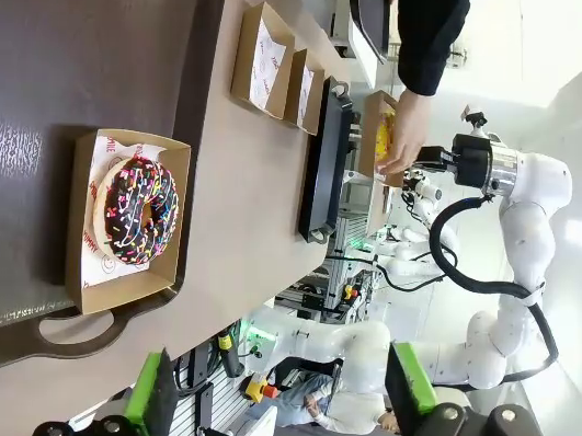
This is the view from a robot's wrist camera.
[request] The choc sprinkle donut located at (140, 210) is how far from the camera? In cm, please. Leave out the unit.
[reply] 31.0
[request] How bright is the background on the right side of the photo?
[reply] It is very bright and looks washed out.
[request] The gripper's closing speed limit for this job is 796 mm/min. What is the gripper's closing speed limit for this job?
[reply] 796 mm/min
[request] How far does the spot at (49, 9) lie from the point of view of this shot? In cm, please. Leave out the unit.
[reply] 22.2
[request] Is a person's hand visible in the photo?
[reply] Yes, a hand reaches in near the top of the photo.
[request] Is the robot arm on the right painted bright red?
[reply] No, it's white.
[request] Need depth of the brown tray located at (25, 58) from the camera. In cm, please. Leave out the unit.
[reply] 21.5
